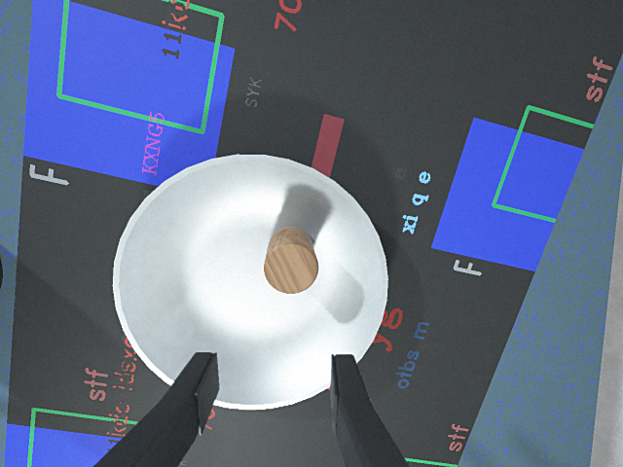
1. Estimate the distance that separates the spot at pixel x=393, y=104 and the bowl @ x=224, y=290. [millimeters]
147
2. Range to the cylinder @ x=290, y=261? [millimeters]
153
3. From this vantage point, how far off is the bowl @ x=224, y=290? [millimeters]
194
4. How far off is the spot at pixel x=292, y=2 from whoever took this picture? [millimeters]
167
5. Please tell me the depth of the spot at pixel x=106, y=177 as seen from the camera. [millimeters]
178
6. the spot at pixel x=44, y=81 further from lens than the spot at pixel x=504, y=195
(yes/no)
no
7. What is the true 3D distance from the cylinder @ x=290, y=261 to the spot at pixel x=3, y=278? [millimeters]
173
